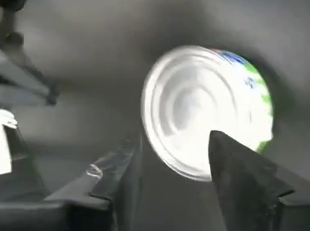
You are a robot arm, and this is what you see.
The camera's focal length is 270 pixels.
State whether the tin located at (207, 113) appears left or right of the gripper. right
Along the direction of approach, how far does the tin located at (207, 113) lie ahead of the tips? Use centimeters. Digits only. 6.1
